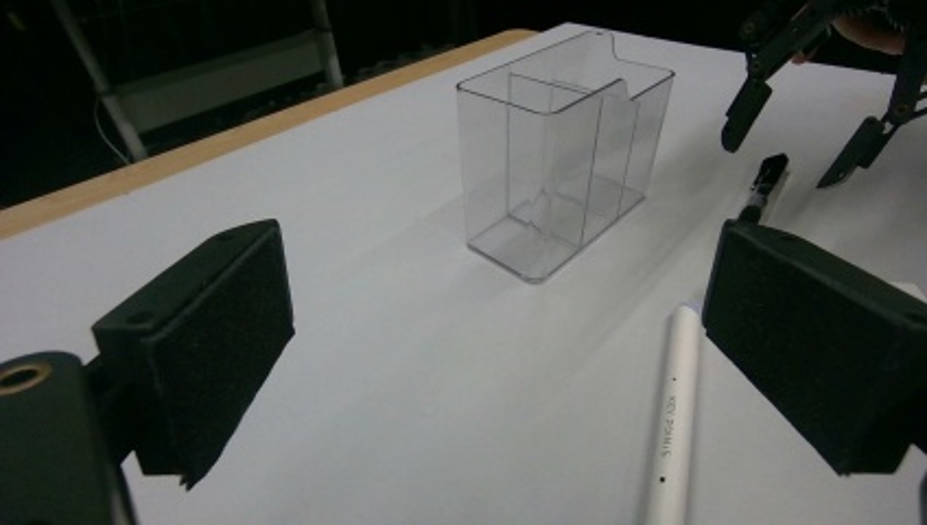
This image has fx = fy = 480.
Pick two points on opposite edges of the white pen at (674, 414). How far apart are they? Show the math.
Real size ≈ 1.4 cm
Endpoints: (659, 413), (694, 416)
Size in pixels = √((694 − 659)² + (416 − 413)²) = 35 px
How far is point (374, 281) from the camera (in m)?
0.284
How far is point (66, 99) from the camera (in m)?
1.375
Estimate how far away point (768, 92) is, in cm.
27.4
